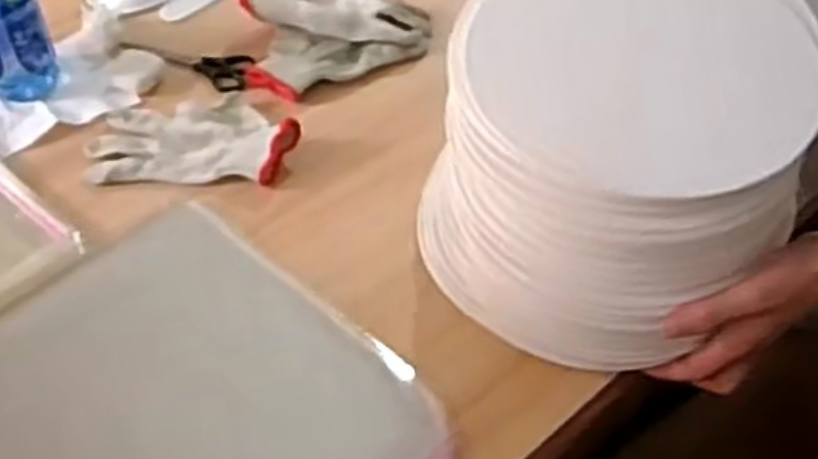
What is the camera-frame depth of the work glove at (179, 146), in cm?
88.6
